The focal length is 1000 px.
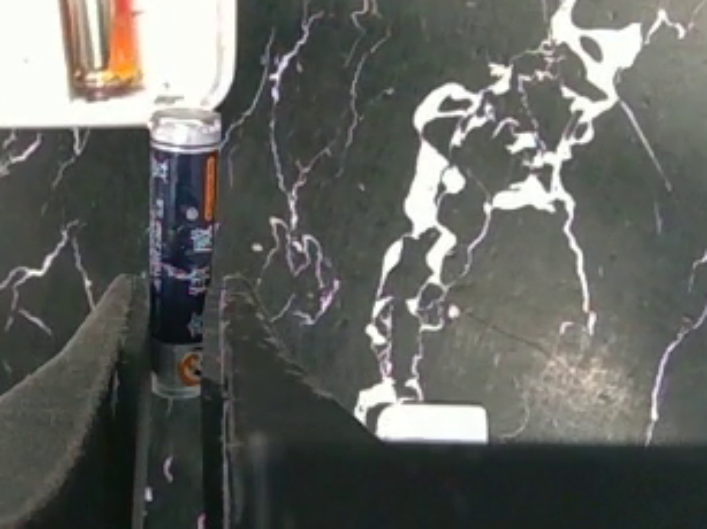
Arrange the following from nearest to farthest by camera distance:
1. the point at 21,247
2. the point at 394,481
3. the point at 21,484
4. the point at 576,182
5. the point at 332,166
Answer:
the point at 394,481, the point at 21,484, the point at 576,182, the point at 332,166, the point at 21,247

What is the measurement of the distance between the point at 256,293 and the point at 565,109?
4.85 inches

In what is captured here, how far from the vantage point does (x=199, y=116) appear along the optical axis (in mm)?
137

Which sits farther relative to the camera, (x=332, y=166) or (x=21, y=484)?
(x=332, y=166)

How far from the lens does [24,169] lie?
1.242 feet

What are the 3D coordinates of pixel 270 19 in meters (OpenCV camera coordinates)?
(-0.029, -0.085, 0.341)

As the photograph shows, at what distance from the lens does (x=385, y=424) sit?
0.351 m

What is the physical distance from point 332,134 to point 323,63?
0.97 inches

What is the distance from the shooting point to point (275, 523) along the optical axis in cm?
4.0

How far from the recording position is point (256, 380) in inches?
3.93

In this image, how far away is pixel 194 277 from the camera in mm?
137

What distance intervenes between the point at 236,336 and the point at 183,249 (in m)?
0.026

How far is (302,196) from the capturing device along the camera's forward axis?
0.348 meters

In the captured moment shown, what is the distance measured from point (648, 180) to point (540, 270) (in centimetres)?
4.3

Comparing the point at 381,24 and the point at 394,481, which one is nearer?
the point at 394,481

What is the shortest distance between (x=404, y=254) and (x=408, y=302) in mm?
16

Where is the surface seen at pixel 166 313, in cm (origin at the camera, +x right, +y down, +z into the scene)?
(-2.6, 0.7, 13.7)

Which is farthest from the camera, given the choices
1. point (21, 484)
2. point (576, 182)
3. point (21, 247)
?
point (21, 247)

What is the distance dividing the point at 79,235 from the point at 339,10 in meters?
0.133

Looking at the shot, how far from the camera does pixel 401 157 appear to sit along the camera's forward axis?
335 mm

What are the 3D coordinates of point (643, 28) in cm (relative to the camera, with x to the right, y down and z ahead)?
(8.6, -7.2, 30.8)

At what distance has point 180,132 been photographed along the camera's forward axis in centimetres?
13.4

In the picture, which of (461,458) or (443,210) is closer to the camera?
(461,458)
